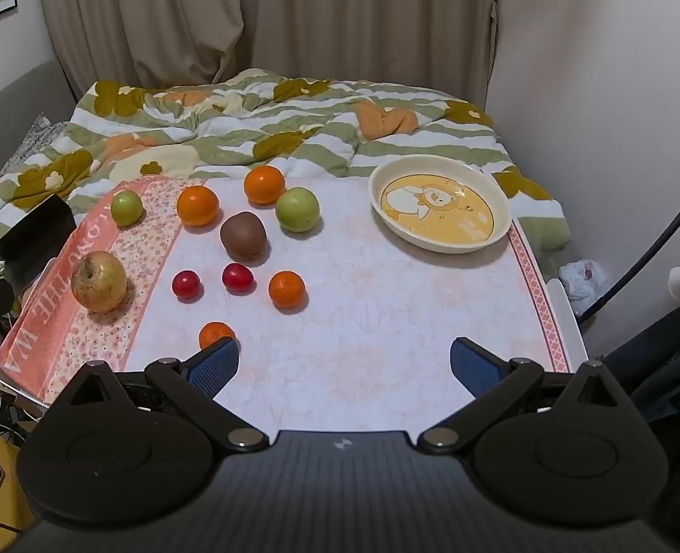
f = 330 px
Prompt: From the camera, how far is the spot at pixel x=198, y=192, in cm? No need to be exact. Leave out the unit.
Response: 40

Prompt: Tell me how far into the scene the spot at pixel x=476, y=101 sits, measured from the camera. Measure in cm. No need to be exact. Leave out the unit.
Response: 129

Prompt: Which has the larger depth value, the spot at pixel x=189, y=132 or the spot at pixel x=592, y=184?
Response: spot at pixel x=189, y=132

